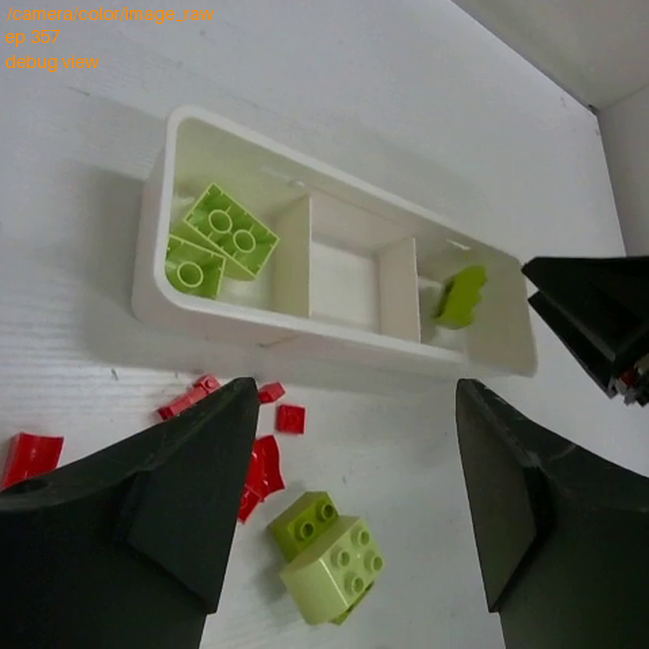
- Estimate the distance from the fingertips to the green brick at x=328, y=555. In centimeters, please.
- 14.9cm.
